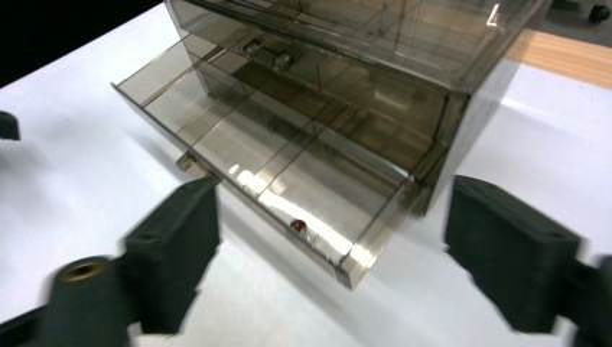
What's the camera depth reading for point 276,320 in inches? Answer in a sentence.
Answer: The camera sees point 276,320 at a depth of 7.2 inches.
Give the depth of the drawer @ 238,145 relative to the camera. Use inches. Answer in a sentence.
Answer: The drawer @ 238,145 appears at a camera distance of 10.7 inches.
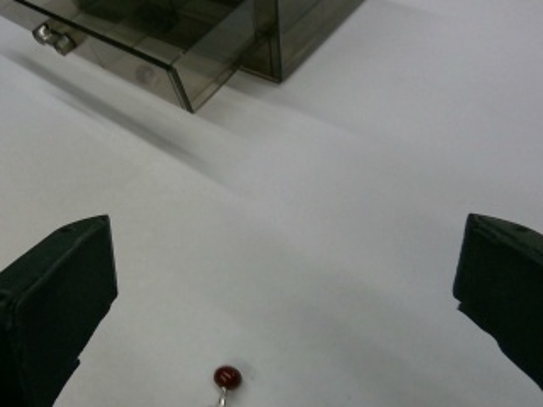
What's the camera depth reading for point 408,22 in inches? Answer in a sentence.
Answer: The camera sees point 408,22 at a depth of 11.2 inches.
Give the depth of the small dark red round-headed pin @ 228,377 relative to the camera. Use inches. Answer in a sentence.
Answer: The small dark red round-headed pin @ 228,377 appears at a camera distance of 5.6 inches.
